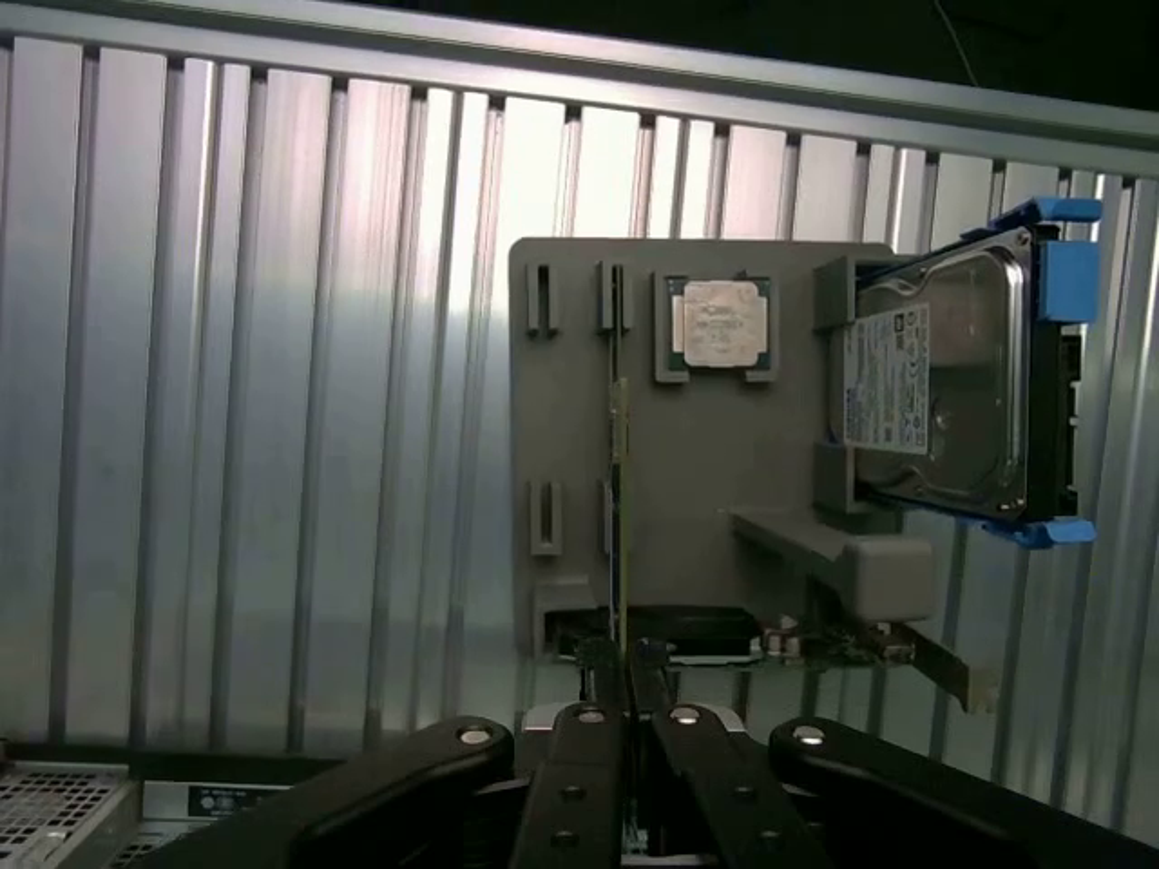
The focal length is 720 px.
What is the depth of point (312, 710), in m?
0.369
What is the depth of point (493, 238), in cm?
37.0
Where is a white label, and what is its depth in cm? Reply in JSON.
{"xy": [888, 344], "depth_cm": 31.5}
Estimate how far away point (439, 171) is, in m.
0.367
